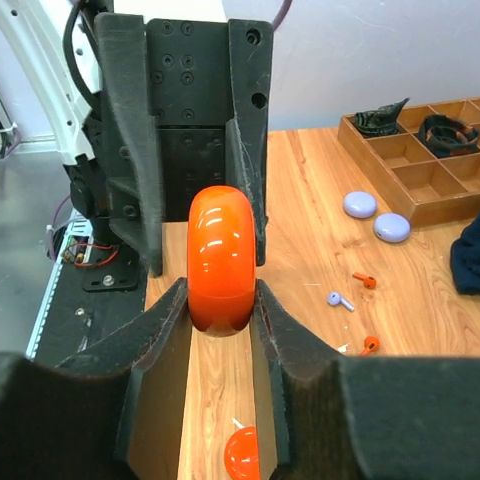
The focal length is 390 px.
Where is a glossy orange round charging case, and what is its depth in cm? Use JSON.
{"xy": [220, 240], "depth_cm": 10.9}
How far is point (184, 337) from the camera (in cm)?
11.8
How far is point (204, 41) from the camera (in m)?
0.183
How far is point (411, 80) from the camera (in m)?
0.756
